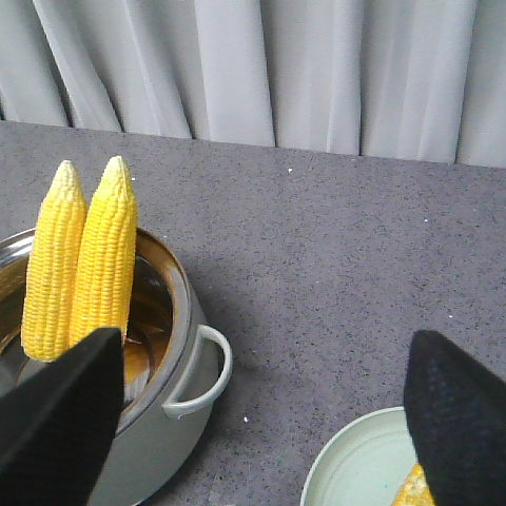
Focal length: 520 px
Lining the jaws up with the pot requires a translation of seven centimetres to the left and sixteen centimetres down.
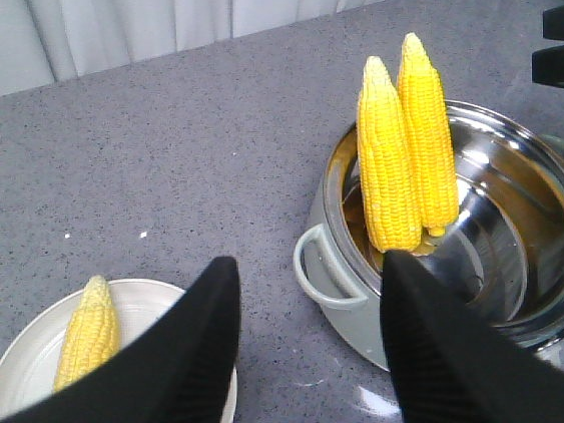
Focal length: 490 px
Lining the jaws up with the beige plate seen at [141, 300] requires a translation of fifteen centimetres to the left and twenty-one centimetres down.
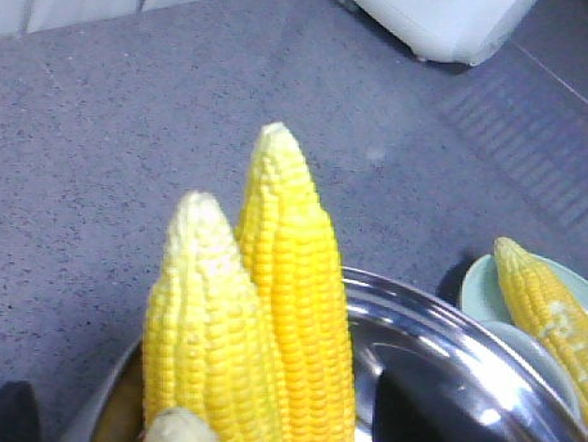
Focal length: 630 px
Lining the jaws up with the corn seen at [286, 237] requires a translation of three centimetres to the right and zero centimetres up.
